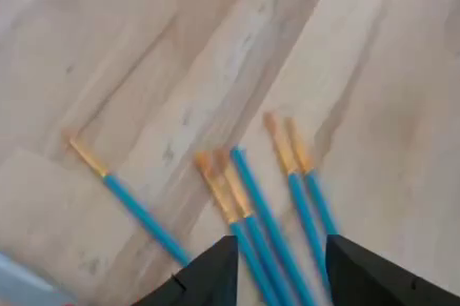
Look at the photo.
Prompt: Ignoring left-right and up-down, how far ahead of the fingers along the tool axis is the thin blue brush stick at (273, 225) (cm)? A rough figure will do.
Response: 6 cm

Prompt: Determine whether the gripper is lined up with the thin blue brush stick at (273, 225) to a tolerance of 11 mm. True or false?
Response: false

